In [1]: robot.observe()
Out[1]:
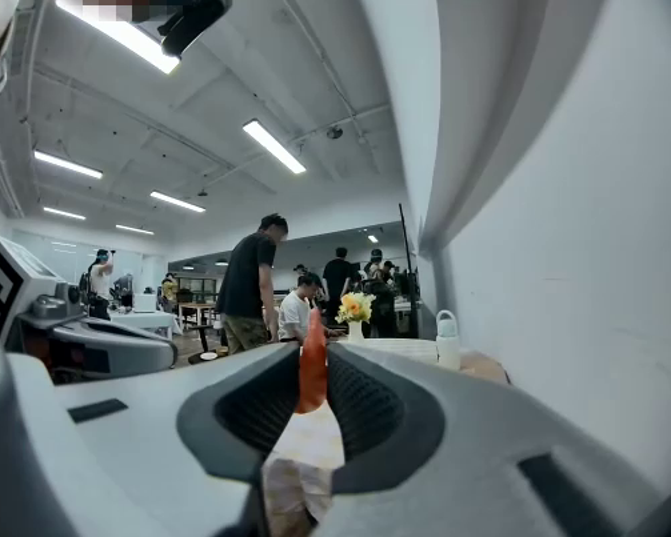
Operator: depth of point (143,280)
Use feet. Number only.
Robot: 15.0
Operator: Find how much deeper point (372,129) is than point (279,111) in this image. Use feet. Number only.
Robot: 1.2
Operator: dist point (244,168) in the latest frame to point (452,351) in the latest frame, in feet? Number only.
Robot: 13.7
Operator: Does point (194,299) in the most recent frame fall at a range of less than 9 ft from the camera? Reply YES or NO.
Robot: NO
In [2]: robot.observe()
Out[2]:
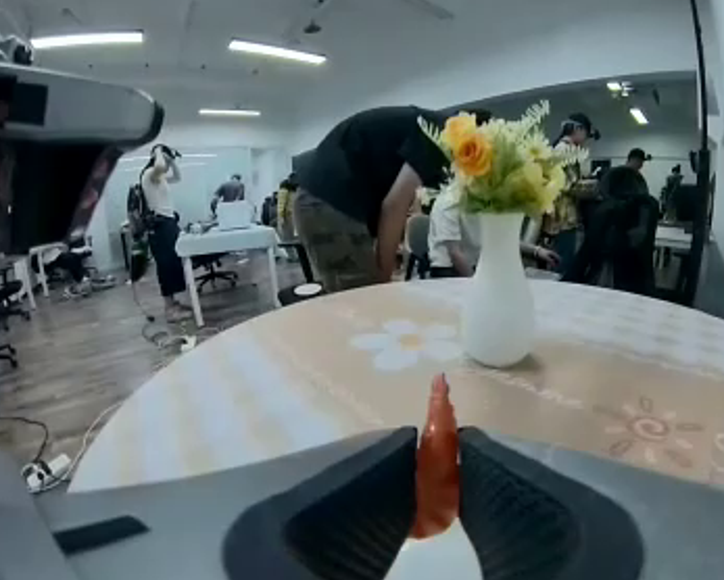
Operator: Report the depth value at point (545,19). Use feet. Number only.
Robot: 7.3
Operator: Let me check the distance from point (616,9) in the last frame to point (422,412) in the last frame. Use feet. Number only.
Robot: 12.1
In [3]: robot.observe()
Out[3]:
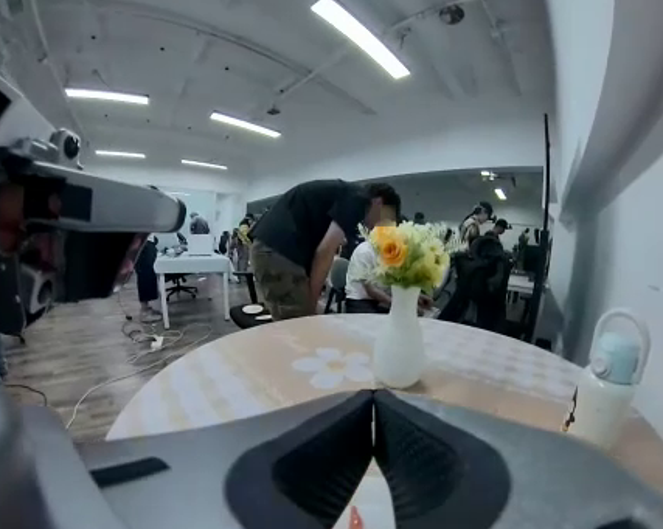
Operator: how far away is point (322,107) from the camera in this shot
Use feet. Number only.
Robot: 13.4
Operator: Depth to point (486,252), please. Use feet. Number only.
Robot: 4.1
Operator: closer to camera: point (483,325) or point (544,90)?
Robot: point (483,325)
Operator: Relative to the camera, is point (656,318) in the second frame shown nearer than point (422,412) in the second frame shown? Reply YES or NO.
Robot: NO
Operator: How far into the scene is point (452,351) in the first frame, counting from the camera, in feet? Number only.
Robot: 2.1
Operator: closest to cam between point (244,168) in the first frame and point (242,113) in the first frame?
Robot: point (242,113) in the first frame
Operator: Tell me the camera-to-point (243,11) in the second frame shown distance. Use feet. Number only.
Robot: 11.3
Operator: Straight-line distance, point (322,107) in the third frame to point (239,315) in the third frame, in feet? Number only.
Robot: 13.6
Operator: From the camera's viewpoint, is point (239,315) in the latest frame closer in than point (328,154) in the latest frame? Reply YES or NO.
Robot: YES
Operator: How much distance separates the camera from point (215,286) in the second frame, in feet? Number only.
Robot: 13.8
